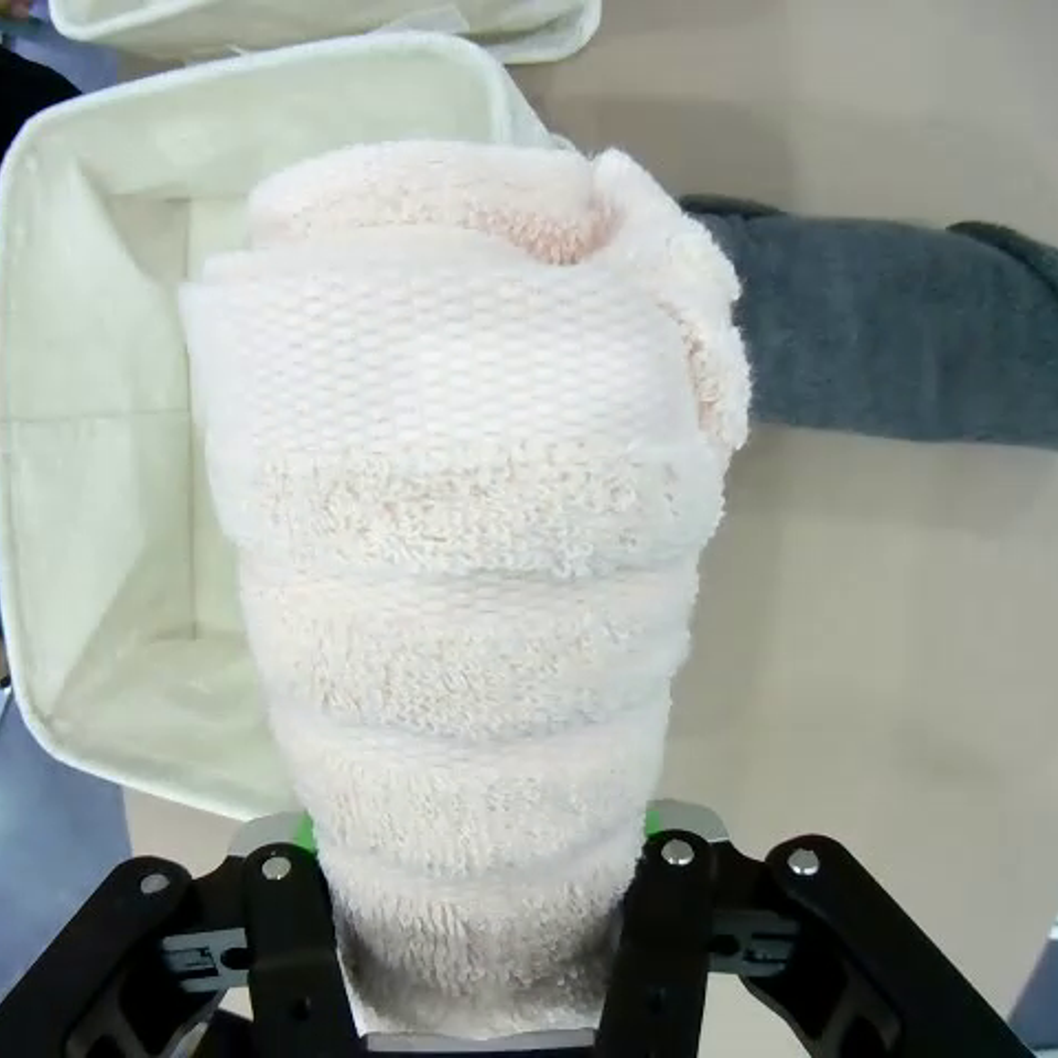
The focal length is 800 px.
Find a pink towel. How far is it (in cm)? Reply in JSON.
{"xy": [470, 554], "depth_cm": 7.8}
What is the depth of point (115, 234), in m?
0.33
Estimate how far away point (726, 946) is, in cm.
10.1
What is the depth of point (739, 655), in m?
0.36
